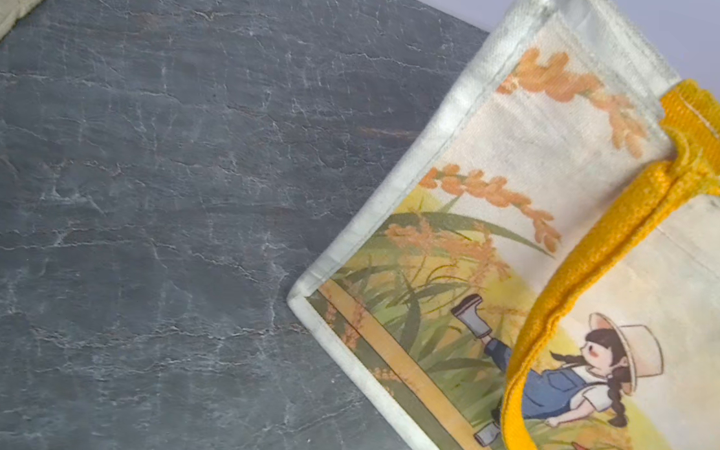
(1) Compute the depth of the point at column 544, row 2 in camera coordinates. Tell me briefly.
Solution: 16.2 cm from the camera.
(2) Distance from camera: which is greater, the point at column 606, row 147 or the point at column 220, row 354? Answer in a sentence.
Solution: I'd go with the point at column 220, row 354.
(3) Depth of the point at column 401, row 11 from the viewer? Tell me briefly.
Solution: Approximately 49.9 cm.
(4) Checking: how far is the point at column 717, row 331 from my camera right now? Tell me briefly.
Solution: Maybe 17.0 cm.
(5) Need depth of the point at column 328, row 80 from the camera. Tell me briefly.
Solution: 42.3 cm from the camera.
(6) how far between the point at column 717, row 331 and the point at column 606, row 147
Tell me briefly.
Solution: Approximately 9.1 cm.
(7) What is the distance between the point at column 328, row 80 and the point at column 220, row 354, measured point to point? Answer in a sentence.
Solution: I'd say 25.2 cm.
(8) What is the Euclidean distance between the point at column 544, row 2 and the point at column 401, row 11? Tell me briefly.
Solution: Approximately 36.6 cm.
